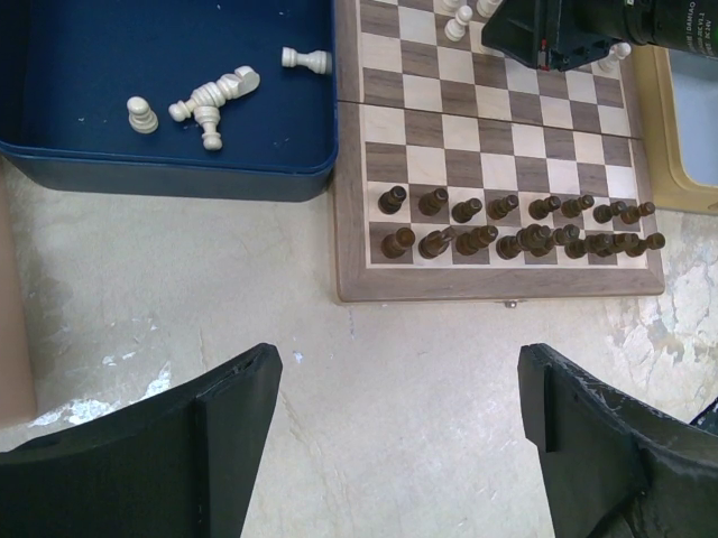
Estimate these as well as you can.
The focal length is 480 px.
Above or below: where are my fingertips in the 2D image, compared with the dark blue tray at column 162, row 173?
Below
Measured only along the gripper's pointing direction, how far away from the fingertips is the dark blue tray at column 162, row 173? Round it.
15 centimetres
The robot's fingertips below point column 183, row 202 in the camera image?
Yes
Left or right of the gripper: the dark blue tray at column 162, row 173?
Left
